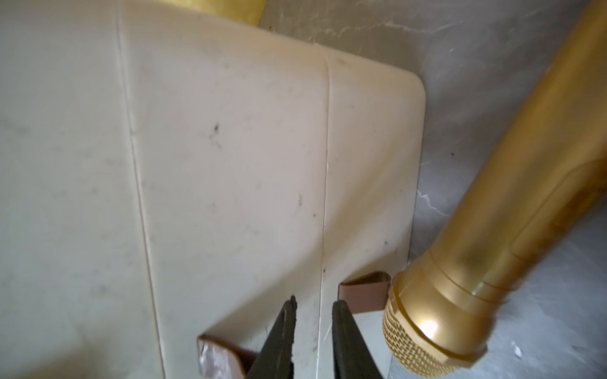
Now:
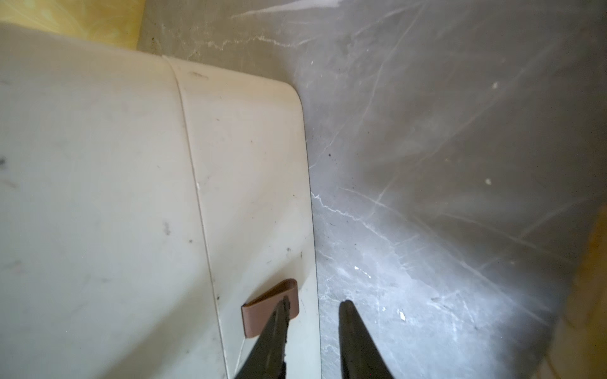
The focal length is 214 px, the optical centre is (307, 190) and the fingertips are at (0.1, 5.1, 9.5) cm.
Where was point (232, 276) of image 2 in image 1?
[337, 254]
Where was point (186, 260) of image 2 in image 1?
[307, 231]
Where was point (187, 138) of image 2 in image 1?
[327, 121]
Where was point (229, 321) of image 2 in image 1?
[328, 293]
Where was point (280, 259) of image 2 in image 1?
[377, 250]
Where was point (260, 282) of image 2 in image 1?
[357, 267]
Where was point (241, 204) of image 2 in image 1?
[353, 186]
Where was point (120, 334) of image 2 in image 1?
[258, 277]
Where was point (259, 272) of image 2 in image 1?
[358, 257]
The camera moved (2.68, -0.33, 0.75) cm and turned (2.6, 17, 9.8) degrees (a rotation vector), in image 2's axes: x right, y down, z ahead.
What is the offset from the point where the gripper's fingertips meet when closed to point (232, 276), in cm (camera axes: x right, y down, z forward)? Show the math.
Same point in image 1: (337, 254)
Lens distortion: small
Corrected for the turn = (337, 254) rotated by (-2.6, -17, -9.8) degrees = (285, 264)
Parallax in x = 285 - 232 = 53 px
Pixels from centre = 285 - 307 = -22 px
Depth = (focal length × move right - pixels from centre × move ahead) / parallax = (214 × 2.68 - (-22) × 0.75) / 53 = (573.52 - (-16.5)) / 53 = 590.02 / 53 = 11.1 cm
Right of the camera ≈ -4.0 cm
Down from the camera ≈ 4.2 cm
From the fingertips = (right, down, depth) - fingertips = (-4.0, 4.2, 11.1) - (0.1, 5.1, 9.5) = (-4.1, -0.9, 1.6) cm
Is that point where the fingertips would close? no
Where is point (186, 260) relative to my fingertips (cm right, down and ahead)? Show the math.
Same point in image 1: (307, 231)
Lens distortion: small
Corrected for the turn = (307, 231) rotated by (-2.6, -17, -9.8) degrees = (250, 248)
Parallax in x = 250 - 186 = 64 px
Pixels from centre = 250 - 307 = -57 px
Depth = (focal length × move right - pixels from centre × move ahead) / parallax = (214 × 2.68 - (-57) × 0.75) / 64 = (573.52 - (-42.75)) / 64 = 616.27 / 64 = 9.6 cm
Right of the camera ≈ -5.5 cm
Down from the camera ≈ 3.0 cm
From the fingertips = (right, down, depth) - fingertips = (-5.5, 3.0, 9.6) - (0.1, 5.1, 9.5) = (-5.6, -2.1, 0.1) cm
Is that point where the fingertips would close? no
